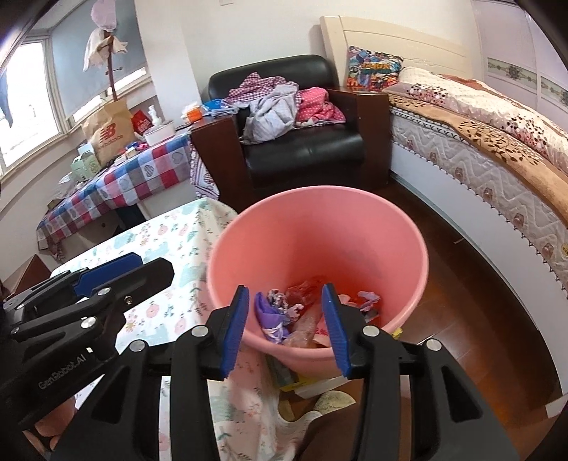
Question: how far away is the purple wrapper seen at (269, 316) from the camera in this shot
(in metres) Roughly is fine.
Answer: about 0.29m

Question: how far away is the point at (314, 271) from the camera in this shot
(in metres) Roughly is fine.
Answer: about 0.37m

Question: how far away is the point at (165, 133) from the camera in this shot
(in metres) Roughly is fine.
Answer: about 0.89m

Question: how far away is the point at (184, 92) from the camera in this shot
(in metres) Roughly is fine.
Answer: about 1.06m

Question: how far away is the point at (177, 253) from the camera in this shot
(in metres) Roughly is fine.
Answer: about 0.30m

Question: how far away is the point at (258, 88) from the camera in this shot
(in metres) Roughly is fine.
Answer: about 1.05m

Question: How far into the scene is the point at (430, 288), counting from the camera? (in metres) Roughly is fine.
Answer: about 0.64m

Question: Compute the depth of the point at (203, 293) in camera coordinates. (in metres) Roughly is fine.
Answer: about 0.23m

